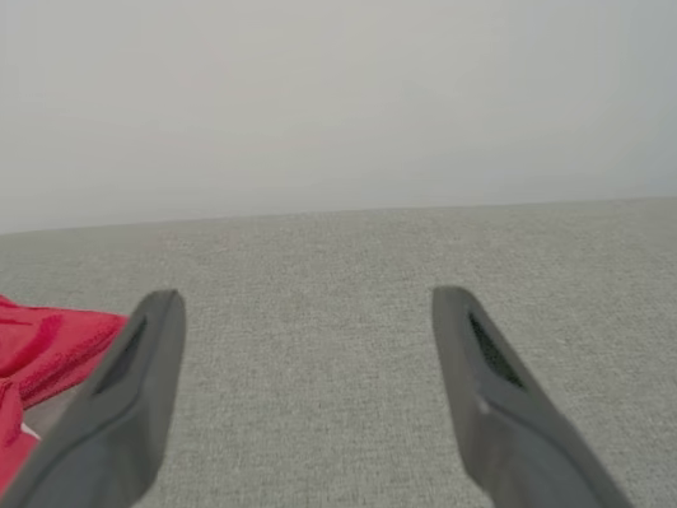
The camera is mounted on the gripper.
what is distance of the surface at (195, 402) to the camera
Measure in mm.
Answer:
Roughly 292 mm.
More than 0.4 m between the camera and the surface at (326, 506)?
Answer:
No.
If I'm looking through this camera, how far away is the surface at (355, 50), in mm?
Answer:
Roughly 536 mm.
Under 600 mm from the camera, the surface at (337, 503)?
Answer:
Yes.
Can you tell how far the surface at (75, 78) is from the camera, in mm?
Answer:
Roughly 530 mm.
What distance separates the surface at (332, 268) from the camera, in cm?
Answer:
Roughly 38.1 cm.
